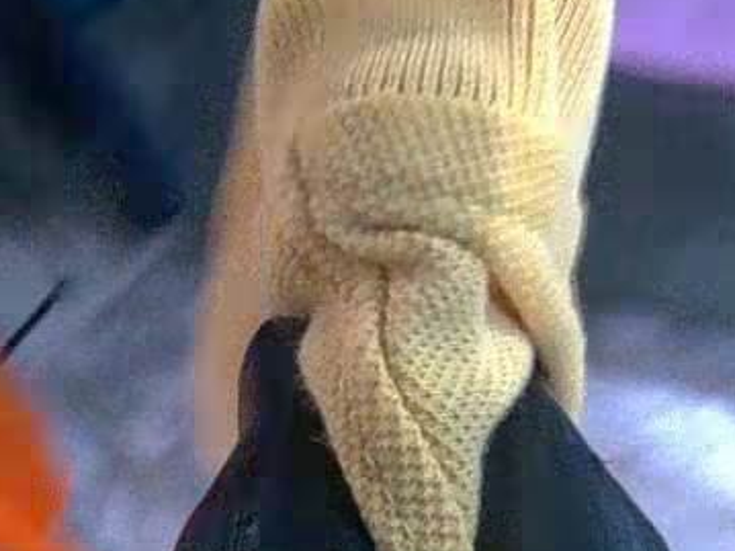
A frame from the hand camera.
Compute the depth of the spot at pixel (504, 123) in camera coordinates.
A. 0.101 metres
B. 0.070 metres
C. 0.144 metres

B.

Does the spot at pixel (709, 19) appear closer to the camera than the spot at pixel (488, 244) in this picture?
A. Yes
B. No

B.

Need depth of the spot at pixel (516, 175) from the camera.
A. 0.070 metres
B. 0.038 metres

A.

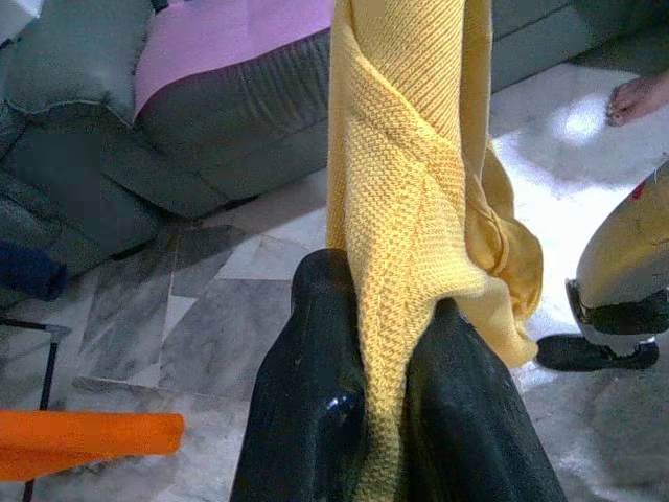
Compute the depth of the spot at pixel (172, 27) in camera coordinates.
A. 0.939 metres
B. 2.047 metres

A.

Does the spot at pixel (394, 358) appear closer to the camera than the spot at pixel (544, 141) in this picture?
A. No
B. Yes

B.

Need depth of the spot at pixel (558, 124) from the camera.
A. 0.588 metres
B. 1.006 metres
C. 0.344 metres

B.

